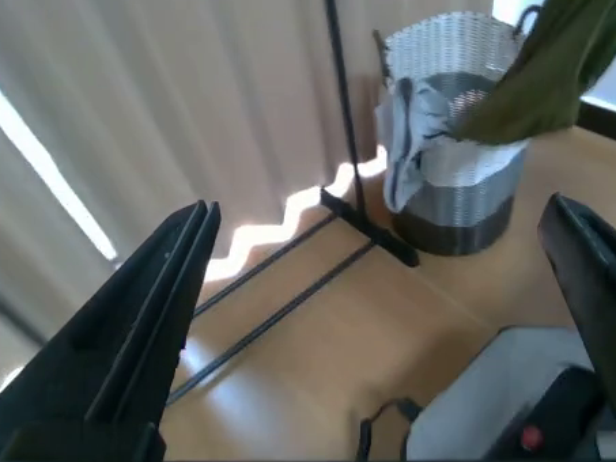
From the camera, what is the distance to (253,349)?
1.04 meters

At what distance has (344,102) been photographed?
0.96 m

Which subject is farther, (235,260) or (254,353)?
(235,260)

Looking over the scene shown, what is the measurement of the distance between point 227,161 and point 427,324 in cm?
60.9

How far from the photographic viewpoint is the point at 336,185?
53.86 inches

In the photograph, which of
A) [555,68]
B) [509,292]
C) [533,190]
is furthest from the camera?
[533,190]

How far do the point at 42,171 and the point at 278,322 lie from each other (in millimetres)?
566

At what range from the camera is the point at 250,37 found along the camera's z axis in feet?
3.25

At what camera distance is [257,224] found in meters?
1.27

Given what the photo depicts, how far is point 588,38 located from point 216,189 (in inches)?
34.91

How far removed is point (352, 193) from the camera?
1340mm

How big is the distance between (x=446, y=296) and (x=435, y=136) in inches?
17.35

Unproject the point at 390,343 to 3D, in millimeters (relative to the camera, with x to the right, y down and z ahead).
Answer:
(183, 245, 980)

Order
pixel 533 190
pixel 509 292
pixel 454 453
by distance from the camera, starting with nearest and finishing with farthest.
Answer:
pixel 454 453 → pixel 509 292 → pixel 533 190

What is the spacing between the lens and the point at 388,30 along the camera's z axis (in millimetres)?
1179

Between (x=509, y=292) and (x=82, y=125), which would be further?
(x=509, y=292)

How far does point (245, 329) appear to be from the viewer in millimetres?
1086

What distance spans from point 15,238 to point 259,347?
53.8 cm

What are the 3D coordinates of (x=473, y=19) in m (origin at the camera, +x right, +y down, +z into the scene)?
(0.407, -0.521, 1.069)

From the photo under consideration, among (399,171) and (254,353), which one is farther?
(254,353)

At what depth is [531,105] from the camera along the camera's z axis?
0.49 metres

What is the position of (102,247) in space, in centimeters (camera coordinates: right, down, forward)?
(-43.5, 3.5, 99.7)

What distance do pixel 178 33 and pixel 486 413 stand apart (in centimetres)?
85.4
